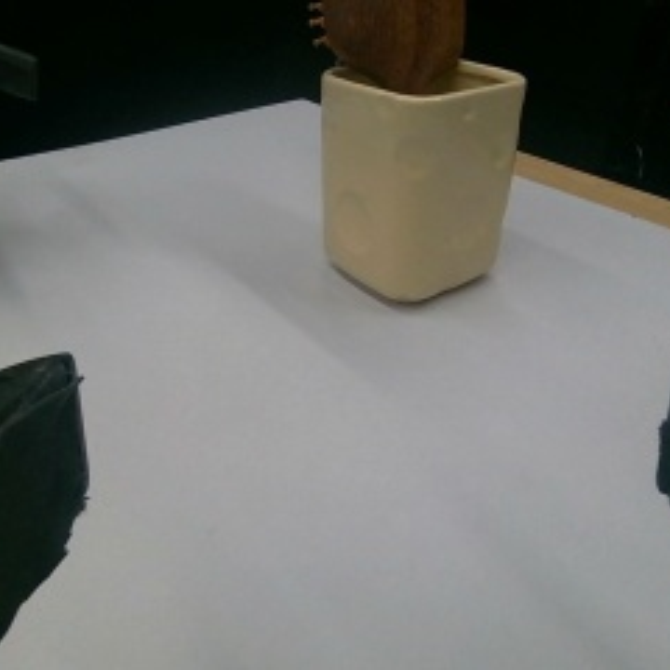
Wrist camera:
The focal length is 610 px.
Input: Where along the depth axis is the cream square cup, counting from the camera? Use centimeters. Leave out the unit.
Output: 27.4
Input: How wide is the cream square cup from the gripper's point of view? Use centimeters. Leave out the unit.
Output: 9.5
